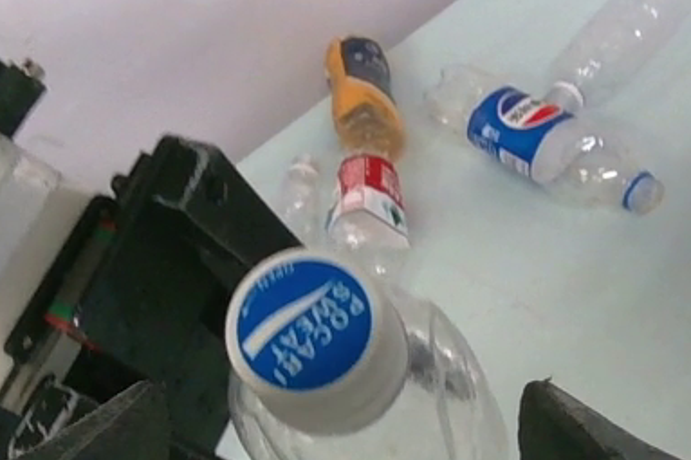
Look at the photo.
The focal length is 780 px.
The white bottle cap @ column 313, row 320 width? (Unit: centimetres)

~3.4 cm

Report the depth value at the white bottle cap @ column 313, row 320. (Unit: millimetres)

~133 mm

